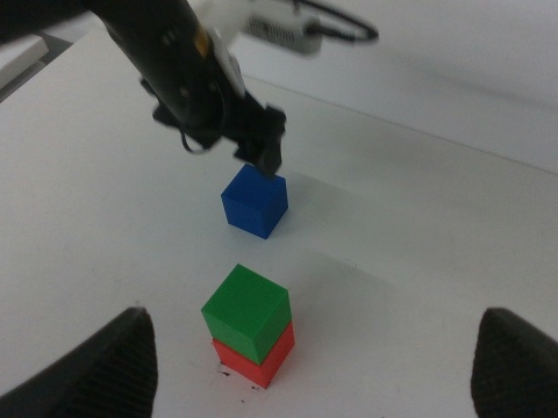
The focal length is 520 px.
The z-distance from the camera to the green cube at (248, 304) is 41 centimeters.
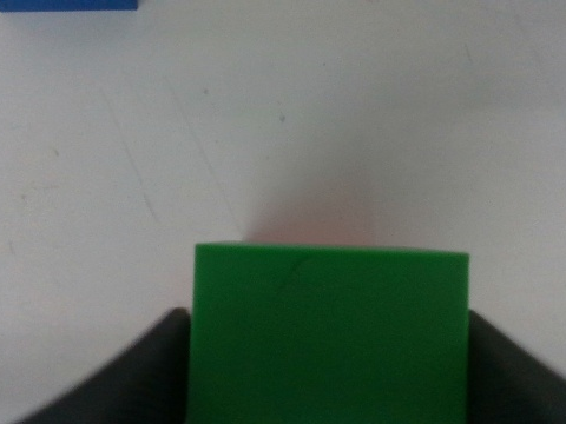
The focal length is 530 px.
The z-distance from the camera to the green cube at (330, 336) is 10 centimeters.
